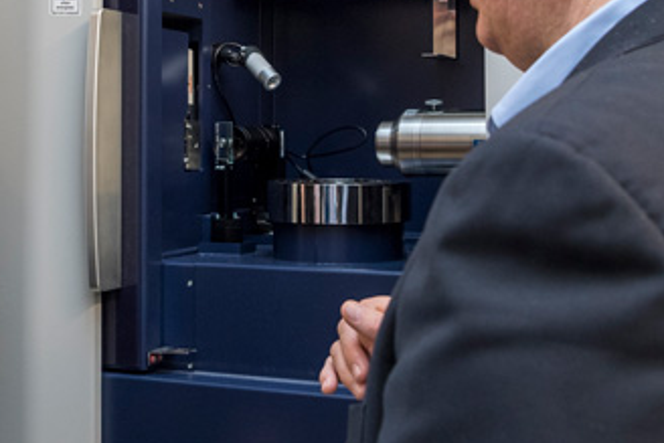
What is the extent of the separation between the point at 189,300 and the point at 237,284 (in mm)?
70

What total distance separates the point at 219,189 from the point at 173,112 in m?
0.17

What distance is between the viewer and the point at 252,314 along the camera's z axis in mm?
1352

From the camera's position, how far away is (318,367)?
4.37 ft

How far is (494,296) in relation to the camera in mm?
513

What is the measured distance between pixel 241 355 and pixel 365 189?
0.83 feet

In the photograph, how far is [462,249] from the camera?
1.74 ft

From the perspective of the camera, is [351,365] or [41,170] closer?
[351,365]

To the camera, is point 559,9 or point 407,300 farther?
point 559,9

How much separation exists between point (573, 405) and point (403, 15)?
1.19 metres

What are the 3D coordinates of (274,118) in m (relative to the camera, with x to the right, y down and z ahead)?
(-0.09, -0.16, 1.68)

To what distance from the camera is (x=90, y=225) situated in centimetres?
127

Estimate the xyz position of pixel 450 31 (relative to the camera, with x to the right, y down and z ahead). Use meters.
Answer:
(0.16, -0.27, 1.54)

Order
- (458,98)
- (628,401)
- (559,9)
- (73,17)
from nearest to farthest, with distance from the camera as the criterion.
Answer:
(628,401), (559,9), (73,17), (458,98)

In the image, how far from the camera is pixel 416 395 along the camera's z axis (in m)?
0.53

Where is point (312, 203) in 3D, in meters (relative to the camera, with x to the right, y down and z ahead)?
(-0.02, -0.02, 1.35)

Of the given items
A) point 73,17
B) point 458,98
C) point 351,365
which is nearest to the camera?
point 351,365

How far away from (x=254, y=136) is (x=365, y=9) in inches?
10.5

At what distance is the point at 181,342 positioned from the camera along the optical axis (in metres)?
1.38

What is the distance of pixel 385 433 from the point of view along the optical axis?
1.83 ft

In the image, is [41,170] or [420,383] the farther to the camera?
[41,170]

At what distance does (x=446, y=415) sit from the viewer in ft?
1.71

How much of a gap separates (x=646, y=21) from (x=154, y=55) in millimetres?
817
